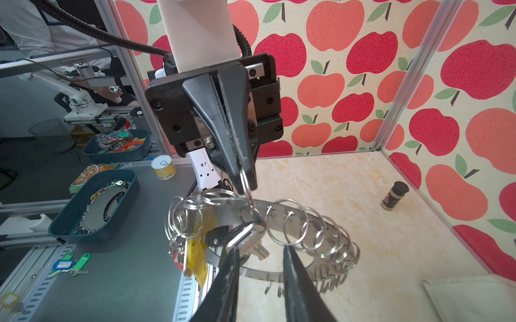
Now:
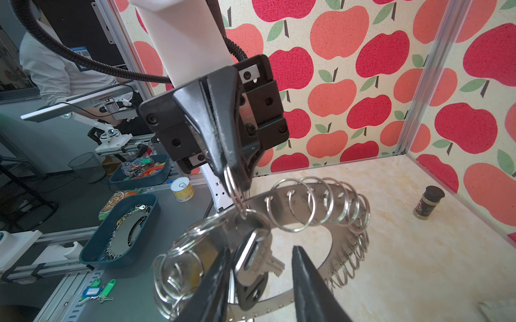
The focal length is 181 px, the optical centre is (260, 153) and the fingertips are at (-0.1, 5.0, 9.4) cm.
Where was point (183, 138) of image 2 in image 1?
[184, 125]
